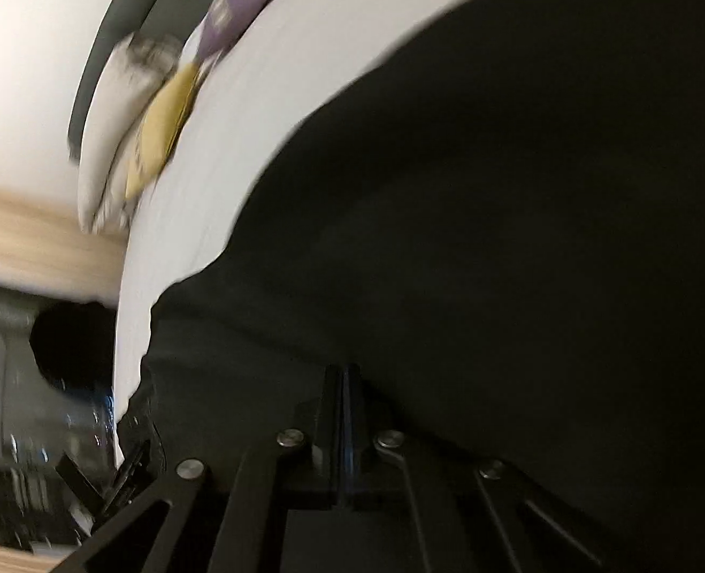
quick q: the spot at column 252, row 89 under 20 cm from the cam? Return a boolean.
False
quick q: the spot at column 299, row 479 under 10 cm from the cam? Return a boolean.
True
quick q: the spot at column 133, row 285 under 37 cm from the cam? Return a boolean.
False
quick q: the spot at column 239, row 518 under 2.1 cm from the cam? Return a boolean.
False
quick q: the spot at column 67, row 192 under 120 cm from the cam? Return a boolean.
False
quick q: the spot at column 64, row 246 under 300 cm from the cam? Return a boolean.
True
